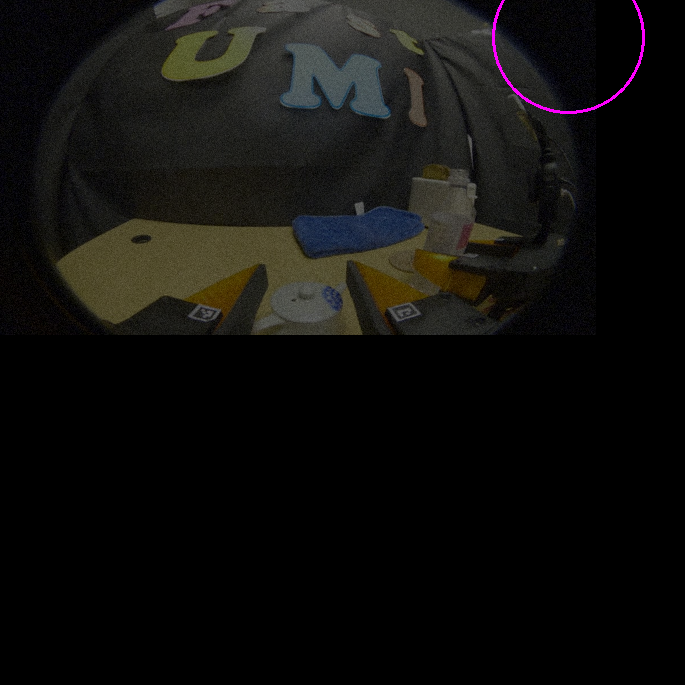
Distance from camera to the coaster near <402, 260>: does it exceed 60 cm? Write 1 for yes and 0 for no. 0
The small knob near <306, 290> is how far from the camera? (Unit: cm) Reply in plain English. Approximately 11.3 cm.
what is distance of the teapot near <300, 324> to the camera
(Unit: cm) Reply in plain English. It's 8.5 cm away.
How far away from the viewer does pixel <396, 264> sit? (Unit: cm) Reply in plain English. I'd say 25.9 cm.
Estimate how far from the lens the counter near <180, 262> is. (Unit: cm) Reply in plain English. I'd estimate 24.4 cm.
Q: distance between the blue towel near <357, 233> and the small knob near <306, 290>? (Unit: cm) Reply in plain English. It's about 31.1 cm.
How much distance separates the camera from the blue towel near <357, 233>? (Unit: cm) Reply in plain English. 38.6 cm, roughly.
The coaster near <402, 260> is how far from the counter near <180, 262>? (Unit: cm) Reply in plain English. Close to 42.9 cm.
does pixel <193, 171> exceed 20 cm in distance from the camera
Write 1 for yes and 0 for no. 1
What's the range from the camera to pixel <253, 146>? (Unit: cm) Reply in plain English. Maybe 48.4 cm.
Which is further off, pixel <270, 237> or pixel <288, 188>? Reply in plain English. Pixel <288, 188> is the more distant one.
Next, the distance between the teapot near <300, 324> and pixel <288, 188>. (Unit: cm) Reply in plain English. Around 42.2 cm, point to point.
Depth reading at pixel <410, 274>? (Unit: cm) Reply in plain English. The camera is 22.0 cm from pixel <410, 274>.
